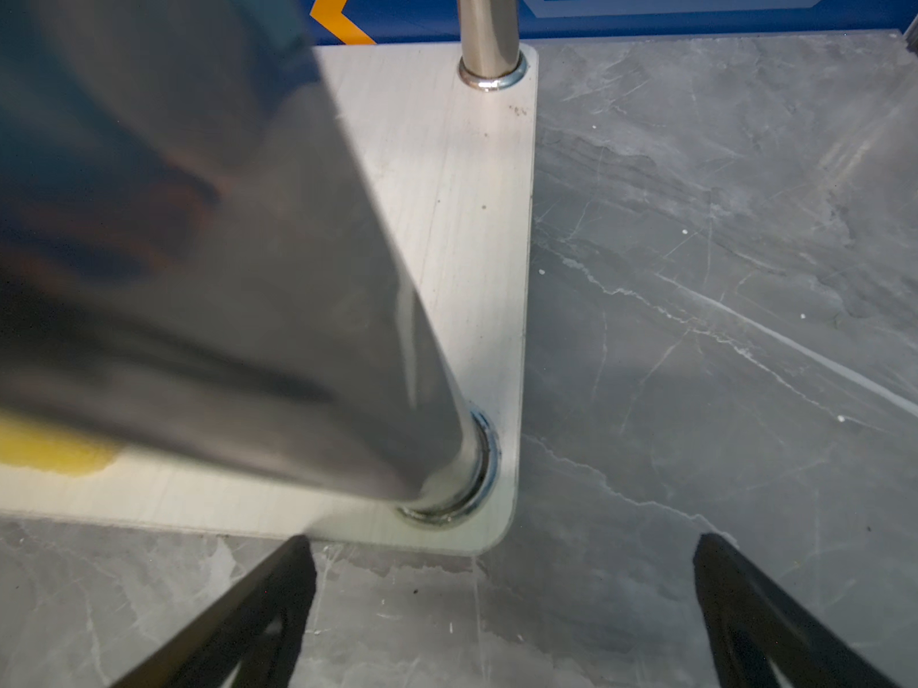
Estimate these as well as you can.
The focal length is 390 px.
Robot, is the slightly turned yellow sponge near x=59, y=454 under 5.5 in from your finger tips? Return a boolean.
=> True
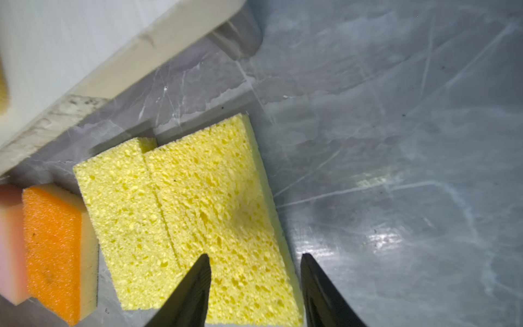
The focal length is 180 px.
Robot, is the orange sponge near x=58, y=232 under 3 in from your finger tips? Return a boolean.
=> False
